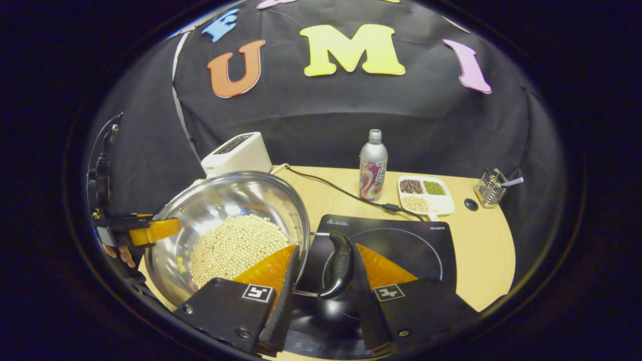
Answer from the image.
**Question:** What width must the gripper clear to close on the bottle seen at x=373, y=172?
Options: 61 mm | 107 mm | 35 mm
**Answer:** 61 mm

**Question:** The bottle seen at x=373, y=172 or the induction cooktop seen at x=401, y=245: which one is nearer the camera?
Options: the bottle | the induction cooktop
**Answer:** the induction cooktop

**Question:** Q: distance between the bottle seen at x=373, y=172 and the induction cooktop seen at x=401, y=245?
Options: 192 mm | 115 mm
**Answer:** 192 mm

